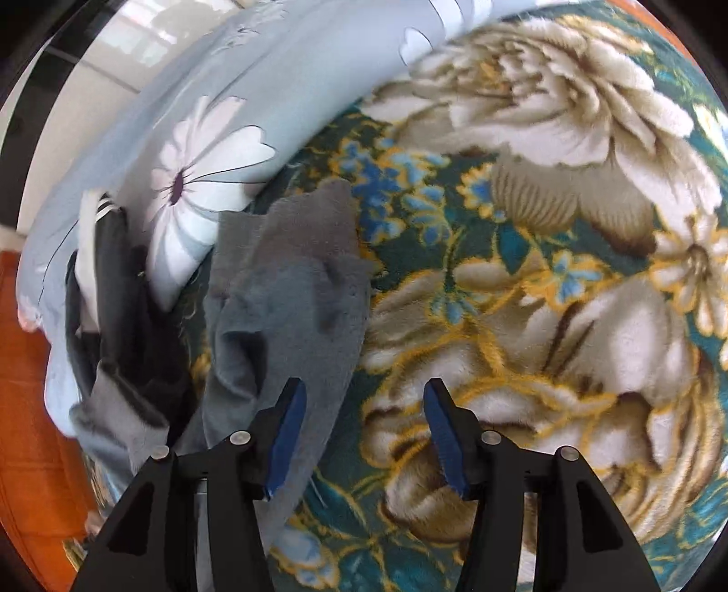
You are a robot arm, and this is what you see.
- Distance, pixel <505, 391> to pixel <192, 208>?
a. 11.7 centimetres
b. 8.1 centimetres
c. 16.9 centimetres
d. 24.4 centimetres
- d
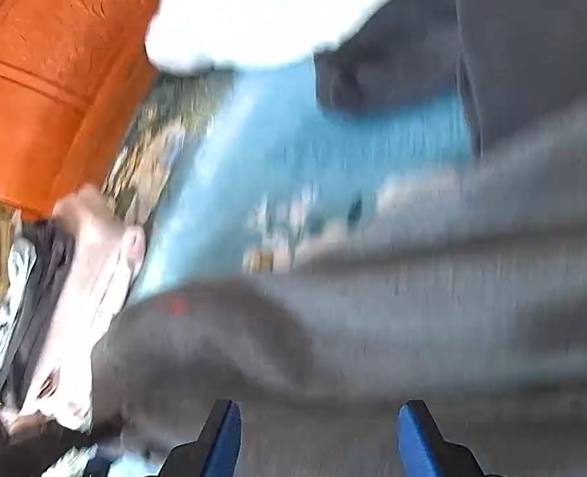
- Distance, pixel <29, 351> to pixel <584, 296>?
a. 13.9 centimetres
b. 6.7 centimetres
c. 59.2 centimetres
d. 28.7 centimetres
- c
